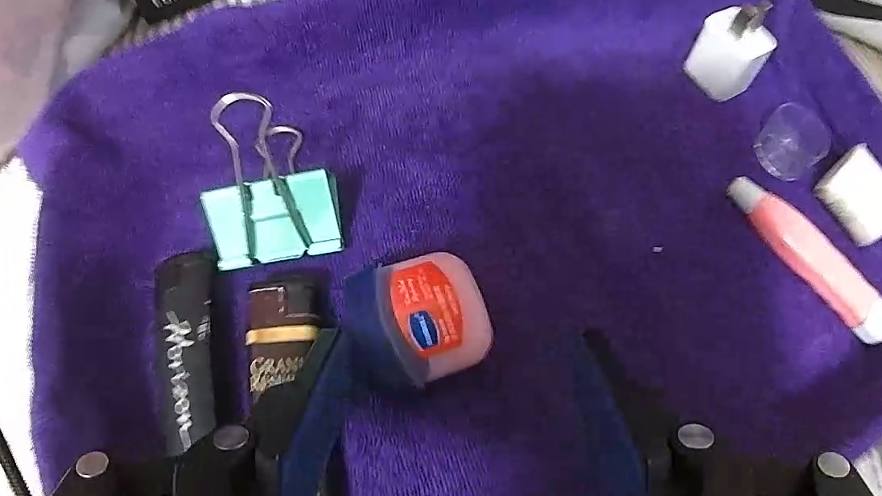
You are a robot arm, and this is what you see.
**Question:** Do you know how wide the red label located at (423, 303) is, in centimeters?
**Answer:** The red label located at (423, 303): about 1.7cm.

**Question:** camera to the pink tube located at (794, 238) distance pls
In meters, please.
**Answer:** Roughly 0.148m from the viewpoint.

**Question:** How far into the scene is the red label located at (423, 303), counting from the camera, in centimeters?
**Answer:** It's about 12.7cm away.

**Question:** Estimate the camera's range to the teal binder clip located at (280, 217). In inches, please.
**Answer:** Estimated at 5.6in.

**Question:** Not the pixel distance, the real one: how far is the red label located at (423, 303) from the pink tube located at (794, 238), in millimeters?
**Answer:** Looks like 131mm.

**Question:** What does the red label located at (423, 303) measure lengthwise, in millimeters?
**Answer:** 25mm, roughly.

